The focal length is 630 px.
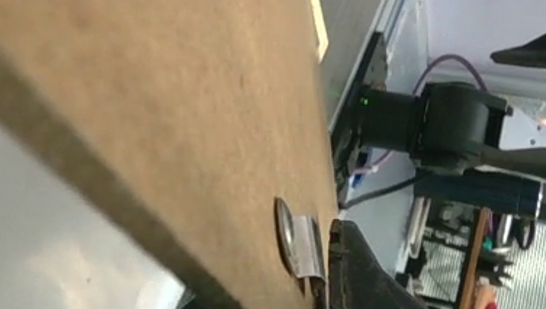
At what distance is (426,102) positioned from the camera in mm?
622

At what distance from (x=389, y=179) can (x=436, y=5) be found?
271 millimetres

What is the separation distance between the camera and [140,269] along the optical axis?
13.90 inches

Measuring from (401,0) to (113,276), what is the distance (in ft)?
1.87

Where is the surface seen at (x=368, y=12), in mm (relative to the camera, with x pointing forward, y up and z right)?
(662, 152, 102)

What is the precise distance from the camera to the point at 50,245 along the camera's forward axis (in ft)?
0.94

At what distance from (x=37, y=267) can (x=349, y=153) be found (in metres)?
0.40

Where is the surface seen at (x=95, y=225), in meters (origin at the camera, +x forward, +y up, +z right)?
(0.312, -0.034, -0.084)

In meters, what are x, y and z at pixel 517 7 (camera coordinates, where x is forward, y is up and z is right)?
(0.860, 0.209, 0.349)

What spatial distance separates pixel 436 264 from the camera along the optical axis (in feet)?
9.62

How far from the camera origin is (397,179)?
36.69 inches

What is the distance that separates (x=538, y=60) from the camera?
347mm

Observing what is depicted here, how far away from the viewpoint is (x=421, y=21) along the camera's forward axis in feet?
2.94

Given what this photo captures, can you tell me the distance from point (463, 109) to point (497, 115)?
35mm

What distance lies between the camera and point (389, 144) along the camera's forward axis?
25.20 inches

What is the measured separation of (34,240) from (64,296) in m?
0.04

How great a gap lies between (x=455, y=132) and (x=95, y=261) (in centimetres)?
38.6

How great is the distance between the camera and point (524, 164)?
1.202 feet
